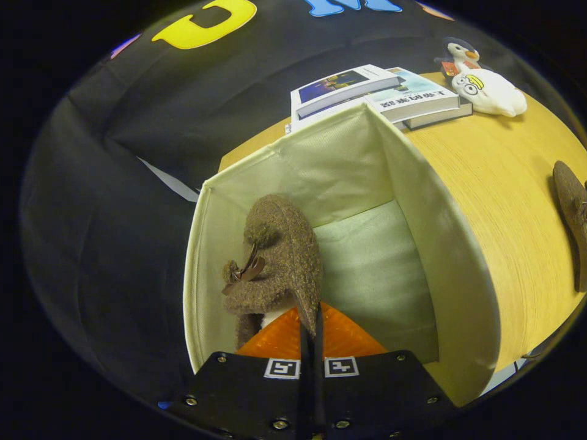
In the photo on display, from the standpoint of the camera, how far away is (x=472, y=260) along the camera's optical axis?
64 millimetres

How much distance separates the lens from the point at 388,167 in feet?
0.623

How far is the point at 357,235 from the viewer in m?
0.266

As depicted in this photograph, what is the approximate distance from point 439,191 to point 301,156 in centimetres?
13.6

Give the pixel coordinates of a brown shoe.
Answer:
(276, 263)

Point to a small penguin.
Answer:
(456, 55)

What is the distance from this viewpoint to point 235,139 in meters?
0.709

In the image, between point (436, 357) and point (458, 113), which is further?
point (458, 113)

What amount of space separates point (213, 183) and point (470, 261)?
236 millimetres

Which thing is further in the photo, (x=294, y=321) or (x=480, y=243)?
(x=480, y=243)

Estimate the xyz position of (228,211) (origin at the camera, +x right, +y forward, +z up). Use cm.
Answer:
(-7.6, 22.5, 1.1)

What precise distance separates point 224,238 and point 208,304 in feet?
0.268

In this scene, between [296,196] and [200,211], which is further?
[296,196]

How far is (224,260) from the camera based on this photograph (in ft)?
0.628

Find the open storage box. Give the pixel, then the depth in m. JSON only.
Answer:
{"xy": [342, 165], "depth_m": 0.198}

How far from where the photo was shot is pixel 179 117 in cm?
57.2

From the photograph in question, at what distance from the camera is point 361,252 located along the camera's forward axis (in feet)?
0.828

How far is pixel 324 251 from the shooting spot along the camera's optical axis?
11.24 inches

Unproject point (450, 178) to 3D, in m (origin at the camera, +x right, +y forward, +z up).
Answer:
(0.233, 0.228, 0.075)

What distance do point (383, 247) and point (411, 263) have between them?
0.149ft
